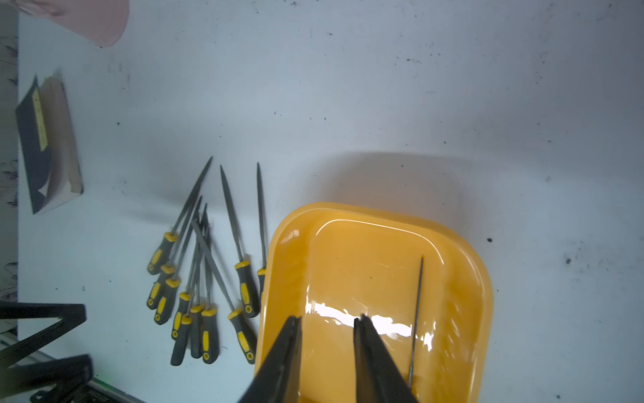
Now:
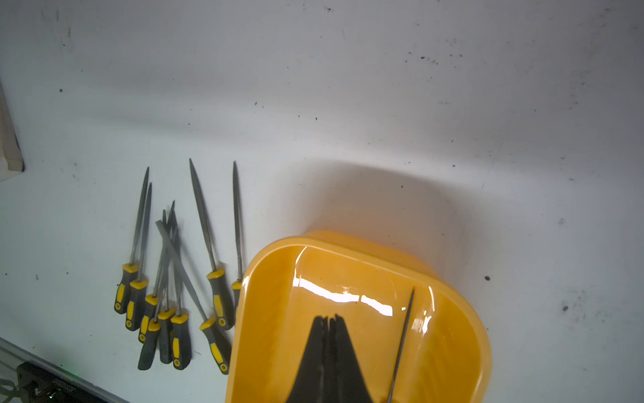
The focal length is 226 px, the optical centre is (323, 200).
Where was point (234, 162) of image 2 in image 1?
[258, 163]
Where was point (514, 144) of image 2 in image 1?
[494, 118]
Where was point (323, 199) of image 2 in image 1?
[334, 185]
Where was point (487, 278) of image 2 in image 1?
[489, 240]
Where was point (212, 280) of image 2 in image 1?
[239, 270]
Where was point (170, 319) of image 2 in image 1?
[201, 313]
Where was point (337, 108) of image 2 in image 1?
[342, 108]
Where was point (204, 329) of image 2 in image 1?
[232, 319]
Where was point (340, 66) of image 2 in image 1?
[342, 75]
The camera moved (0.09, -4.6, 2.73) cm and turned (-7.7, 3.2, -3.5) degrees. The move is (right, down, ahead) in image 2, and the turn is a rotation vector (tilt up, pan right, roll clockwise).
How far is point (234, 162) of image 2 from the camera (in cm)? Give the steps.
Same point in image 1: (258, 163)
Lens distortion: small
Without the rotation = (258, 163) rotated by (7.7, -3.2, 3.5) degrees = (245, 125)
Shift in y = 125 - 162 = -37 px
Pixels from centre = 125 - 200 = -75 px
Depth = (focal length * move down - pixels from centre * move ahead) / shift = (226 * (-4.6) - (-75) * 2.73) / (-37) = (-1039.6 - (-204.75)) / (-37) = -834.85 / (-37) = 22.6 cm
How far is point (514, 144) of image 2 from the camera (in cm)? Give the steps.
Same point in image 1: (494, 118)
Lens distortion: small
Without the rotation = (494, 118) rotated by (7.7, -3.2, 3.5) degrees = (489, 97)
Shift in y = 97 - 144 = -47 px
Pixels from centre = 97 - 200 = -103 px
Depth = (focal length * move down - pixels from centre * move ahead) / shift = (226 * (-4.6) - (-103) * 2.73) / (-47) = (-1039.6 - (-281.19)) / (-47) = -758.41 / (-47) = 16.1 cm
